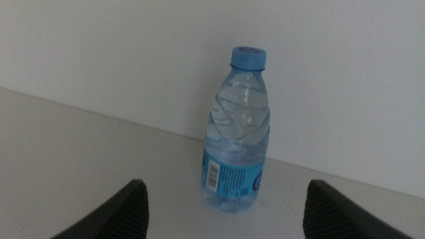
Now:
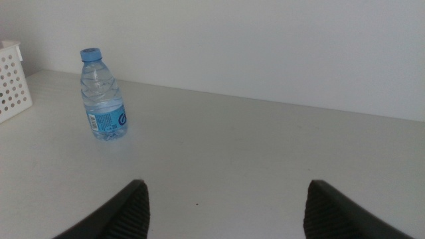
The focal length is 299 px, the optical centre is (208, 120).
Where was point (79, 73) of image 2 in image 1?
out of view
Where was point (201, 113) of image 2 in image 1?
[102, 157]
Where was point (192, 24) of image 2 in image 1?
[103, 15]
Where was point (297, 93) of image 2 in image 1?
hidden
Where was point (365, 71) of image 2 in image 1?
[361, 115]
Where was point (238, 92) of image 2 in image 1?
[171, 127]
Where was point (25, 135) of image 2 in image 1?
out of view
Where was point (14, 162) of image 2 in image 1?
out of view
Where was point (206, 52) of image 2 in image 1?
[125, 60]
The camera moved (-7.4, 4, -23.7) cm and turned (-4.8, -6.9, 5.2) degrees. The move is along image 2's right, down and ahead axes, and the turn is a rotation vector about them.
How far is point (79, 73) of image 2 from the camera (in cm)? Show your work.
In image 1: out of view, so can't triangulate
Depth by eye ≈ 84.5 cm
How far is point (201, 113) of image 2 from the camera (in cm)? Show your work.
In image 1: (102, 157)
Lens distortion: small
With the camera's turn undone = (102, 157) rotated by (4.8, 6.9, -5.2) degrees = (144, 138)
Shift in x = 144 - 201 = -57 px
Pixels from centre = 144 - 208 = -64 px
Depth = (focal length * move right - pixels from centre * move ahead) / shift = (299 * (-7.4) - (-64) * (-23.7)) / (-57) = (-2212.6 - 1516.8) / (-57) = -3729.4 / (-57) = 65.4 cm
